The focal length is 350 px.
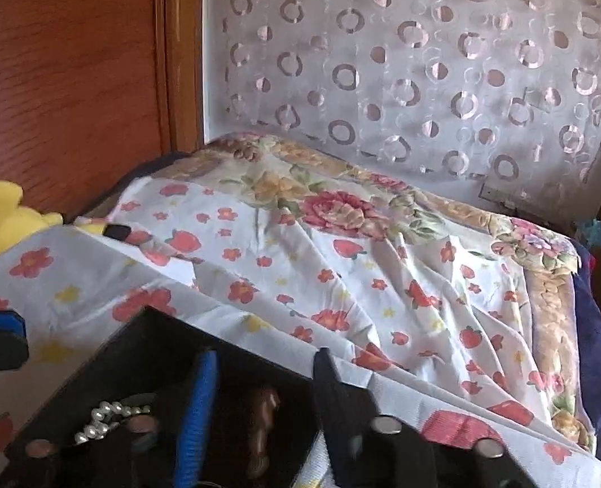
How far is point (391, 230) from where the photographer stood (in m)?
0.922

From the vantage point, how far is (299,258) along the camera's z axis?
0.771m

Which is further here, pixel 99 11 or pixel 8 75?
pixel 99 11

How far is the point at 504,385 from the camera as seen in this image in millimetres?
501

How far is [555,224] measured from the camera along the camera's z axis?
1540mm

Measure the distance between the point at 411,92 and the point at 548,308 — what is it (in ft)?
4.316

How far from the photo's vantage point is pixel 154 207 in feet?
2.708

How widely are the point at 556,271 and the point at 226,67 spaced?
199.0 centimetres

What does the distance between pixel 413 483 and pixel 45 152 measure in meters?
0.993

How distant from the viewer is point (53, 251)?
31.6 cm

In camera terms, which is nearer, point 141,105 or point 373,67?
point 141,105

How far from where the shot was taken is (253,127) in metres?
2.075

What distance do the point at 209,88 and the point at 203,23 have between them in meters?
0.442

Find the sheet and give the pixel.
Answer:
(379, 288)

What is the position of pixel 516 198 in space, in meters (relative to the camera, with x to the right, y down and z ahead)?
(1.195, -0.273, 1.642)

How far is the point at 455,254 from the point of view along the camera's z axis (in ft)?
2.605

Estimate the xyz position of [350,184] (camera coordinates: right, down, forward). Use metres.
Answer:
(0.168, -0.197, 1.136)

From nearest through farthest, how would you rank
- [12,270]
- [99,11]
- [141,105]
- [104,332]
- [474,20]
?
[104,332], [12,270], [99,11], [141,105], [474,20]
